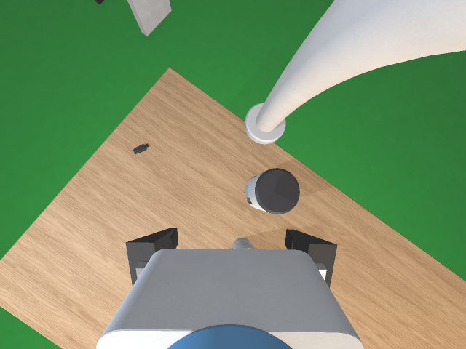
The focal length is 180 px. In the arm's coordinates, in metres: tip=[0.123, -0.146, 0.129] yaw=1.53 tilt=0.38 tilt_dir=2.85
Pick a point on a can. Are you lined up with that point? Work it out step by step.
Can: at (273, 191)
Going straight down, the gripper lands at: (222, 212)
Gap right in the picture ≈ 0.074 m
Gap up in the picture ≈ 0.044 m
Picture right, in the arm's axes = (cos(yaw), sin(yaw)) = (cos(1.53), sin(1.53)) = (0.041, 0.999)
Picture up, in the arm's axes = (-sin(yaw), cos(yaw)) = (-0.999, 0.041)
Move = gap right × picture right + gap up × picture up = 0.074 × (0.041, 0.999) + 0.044 × (-0.999, 0.041) = (-0.041, 0.076) m
New position = tip + move = (0.123, -0.146) + (-0.041, 0.076) = (0.082, -0.070) m
Length of the move = √((-0.041)² + 0.076²) = 0.086 m
Lined up (within 0.02 m)? 0.086 ≥ 0.02, so no
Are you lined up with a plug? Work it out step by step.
Plug: at (140, 148)
Going straight down, the gripper lands at: (222, 212)
Gap right in the picture ≈ -0.171 m
Gap up in the picture ≈ 0.132 m
Picture right, in the arm's axes = (cos(yaw), sin(yaw)) = (cos(1.53), sin(1.53)) = (0.041, 0.999)
Picture up, in the arm's axes = (-sin(yaw), cos(yaw)) = (-0.999, 0.041)
Move = gap right × picture right + gap up × picture up = -0.171 × (0.041, 0.999) + 0.132 × (-0.999, 0.041) = (-0.139, -0.165) m
New position = tip + move = (0.123, -0.146) + (-0.139, -0.165) = (-0.016, -0.311) m
Length of the move = √((-0.139)² + (-0.165)²) = 0.216 m
Lined up (within 0.02 m)? 0.216 ≥ 0.02, so no
